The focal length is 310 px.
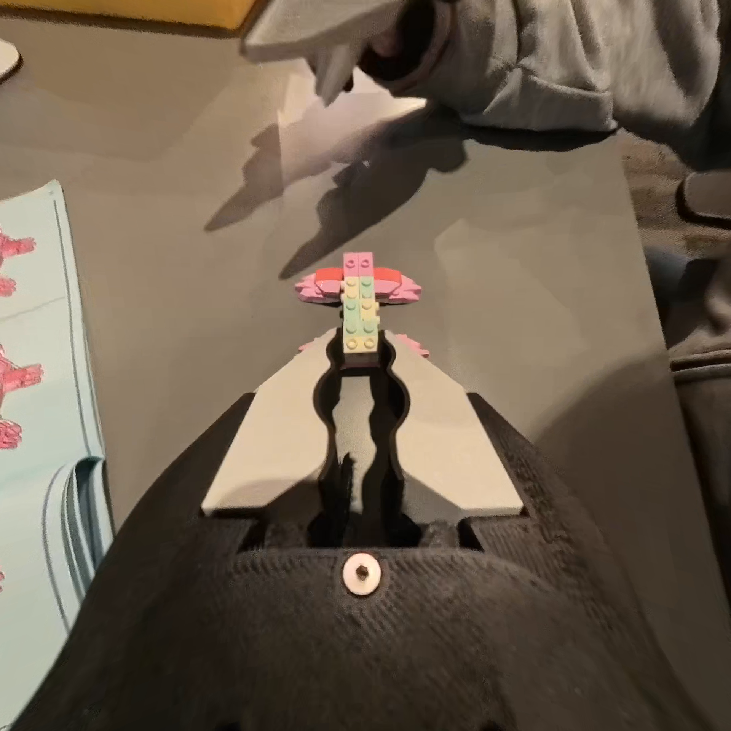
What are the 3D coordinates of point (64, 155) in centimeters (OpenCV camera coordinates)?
(-21.6, -15.1, 22.0)

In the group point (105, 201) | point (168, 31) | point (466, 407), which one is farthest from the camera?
point (168, 31)

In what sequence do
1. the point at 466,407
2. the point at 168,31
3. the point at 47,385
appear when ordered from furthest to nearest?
the point at 168,31
the point at 47,385
the point at 466,407

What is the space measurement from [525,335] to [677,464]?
90 mm

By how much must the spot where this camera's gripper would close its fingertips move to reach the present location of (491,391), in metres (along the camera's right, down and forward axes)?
(0.065, 0.029, 0.006)

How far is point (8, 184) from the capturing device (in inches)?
8.26

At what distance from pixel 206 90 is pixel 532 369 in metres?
0.33

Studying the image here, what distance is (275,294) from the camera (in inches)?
7.06

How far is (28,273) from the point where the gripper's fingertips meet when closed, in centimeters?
20.8

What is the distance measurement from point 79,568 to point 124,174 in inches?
9.43

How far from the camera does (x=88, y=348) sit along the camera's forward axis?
0.547ft

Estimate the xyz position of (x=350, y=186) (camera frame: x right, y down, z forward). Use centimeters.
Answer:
(-1.0, -12.3, 21.1)

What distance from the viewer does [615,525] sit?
5.35 inches

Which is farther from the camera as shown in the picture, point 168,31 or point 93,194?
point 168,31

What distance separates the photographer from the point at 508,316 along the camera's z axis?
0.17 meters

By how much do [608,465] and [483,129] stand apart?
24.6 centimetres

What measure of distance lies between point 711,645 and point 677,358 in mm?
129

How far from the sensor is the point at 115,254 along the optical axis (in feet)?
0.62

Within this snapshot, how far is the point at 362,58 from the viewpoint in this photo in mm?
180

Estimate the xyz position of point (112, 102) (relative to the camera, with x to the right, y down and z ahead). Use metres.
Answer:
(-0.200, -0.208, 0.243)

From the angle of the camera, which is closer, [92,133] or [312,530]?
[312,530]

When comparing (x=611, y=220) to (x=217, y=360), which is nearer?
(x=217, y=360)

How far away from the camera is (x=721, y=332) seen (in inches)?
6.24

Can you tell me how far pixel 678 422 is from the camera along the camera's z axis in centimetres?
15.2

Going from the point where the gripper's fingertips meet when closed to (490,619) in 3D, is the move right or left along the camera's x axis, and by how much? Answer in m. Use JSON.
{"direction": "right", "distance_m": 0.018}

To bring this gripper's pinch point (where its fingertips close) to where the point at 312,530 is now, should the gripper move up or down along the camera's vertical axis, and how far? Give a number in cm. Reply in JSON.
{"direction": "down", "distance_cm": 8.8}

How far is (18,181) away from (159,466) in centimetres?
23.5
